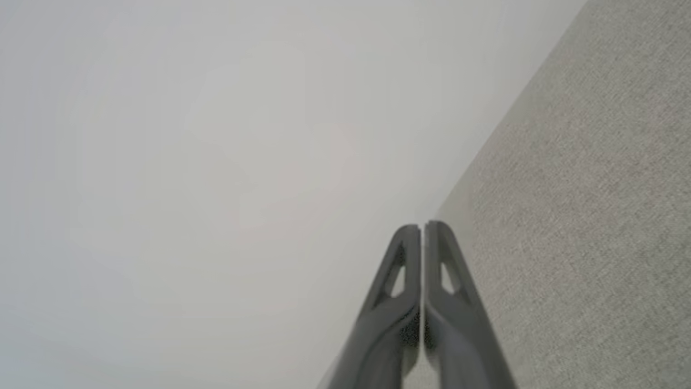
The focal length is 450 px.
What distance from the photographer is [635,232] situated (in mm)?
186

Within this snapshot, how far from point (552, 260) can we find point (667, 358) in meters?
0.083

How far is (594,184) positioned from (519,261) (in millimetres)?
68

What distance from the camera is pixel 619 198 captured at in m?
0.201

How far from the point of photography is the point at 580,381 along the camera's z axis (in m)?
0.193

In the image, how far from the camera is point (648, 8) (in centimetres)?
22.6

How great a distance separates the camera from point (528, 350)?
0.756 feet

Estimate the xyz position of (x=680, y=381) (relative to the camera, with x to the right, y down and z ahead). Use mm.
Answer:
(121, 69, 150)

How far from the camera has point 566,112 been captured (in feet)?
0.878

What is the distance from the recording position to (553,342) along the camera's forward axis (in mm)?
214

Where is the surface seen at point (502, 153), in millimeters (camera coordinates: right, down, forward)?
(123, -32, 338)

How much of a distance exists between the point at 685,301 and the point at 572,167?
10.6 cm

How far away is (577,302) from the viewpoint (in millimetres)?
207

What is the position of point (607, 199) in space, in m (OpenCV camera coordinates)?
(0.131, 0.003, 0.208)

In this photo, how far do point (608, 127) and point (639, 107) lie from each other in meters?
0.021

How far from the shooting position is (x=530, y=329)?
234 millimetres
